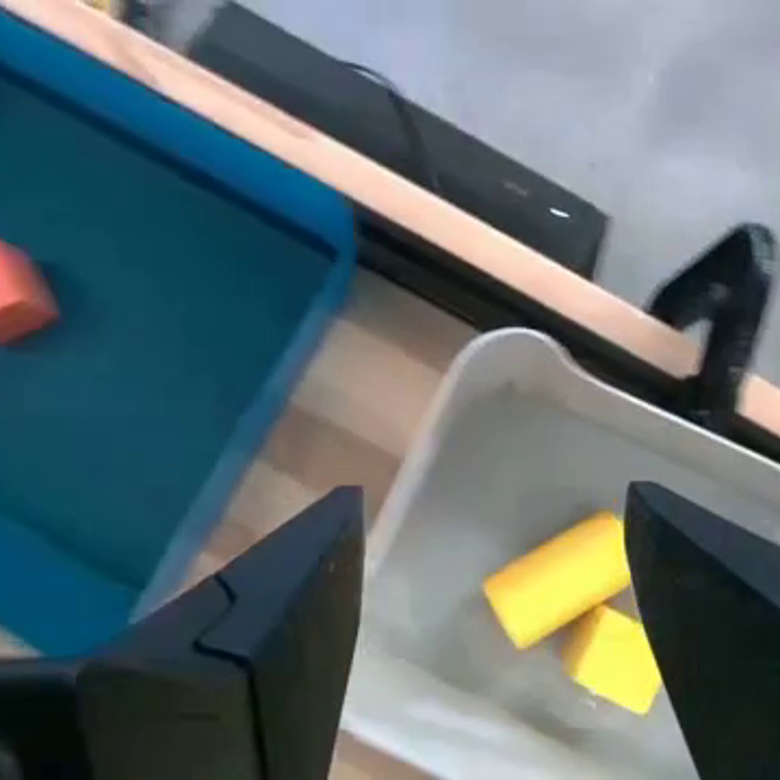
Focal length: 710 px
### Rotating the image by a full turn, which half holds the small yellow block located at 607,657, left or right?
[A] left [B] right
[B]

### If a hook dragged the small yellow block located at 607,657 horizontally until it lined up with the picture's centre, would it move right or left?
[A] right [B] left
[B]

